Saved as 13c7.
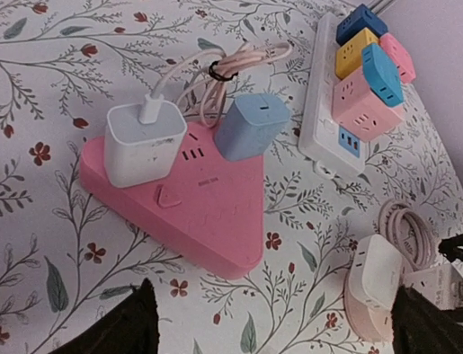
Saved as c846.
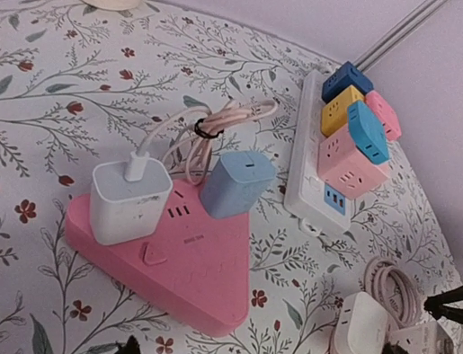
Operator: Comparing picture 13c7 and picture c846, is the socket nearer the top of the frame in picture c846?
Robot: No.
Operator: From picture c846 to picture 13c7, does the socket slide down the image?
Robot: No.
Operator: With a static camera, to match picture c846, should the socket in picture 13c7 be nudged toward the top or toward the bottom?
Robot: Toward the bottom.
